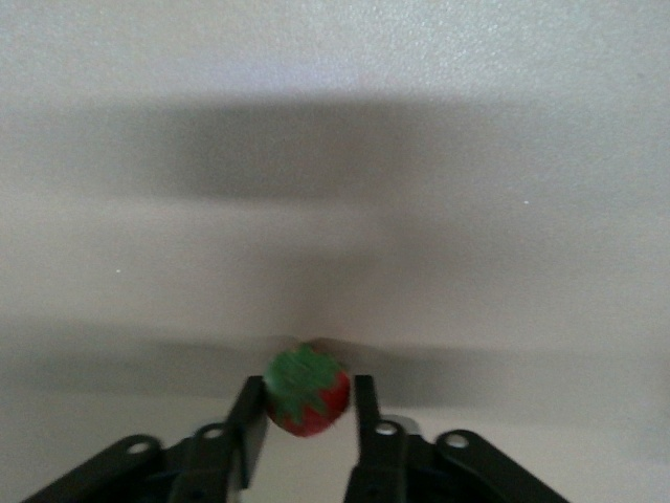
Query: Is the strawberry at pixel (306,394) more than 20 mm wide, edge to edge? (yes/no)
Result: yes
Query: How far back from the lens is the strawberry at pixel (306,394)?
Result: Around 138 mm.
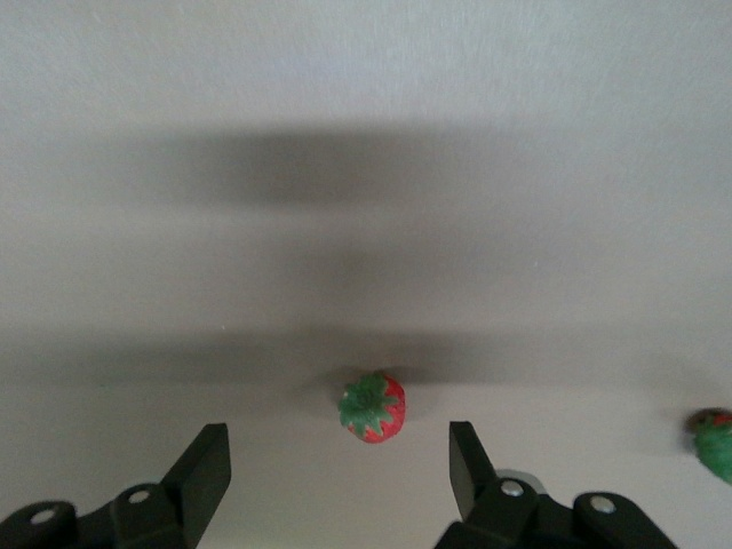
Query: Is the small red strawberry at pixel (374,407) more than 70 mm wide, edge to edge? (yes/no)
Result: no
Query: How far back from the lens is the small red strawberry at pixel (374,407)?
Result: Around 203 mm.
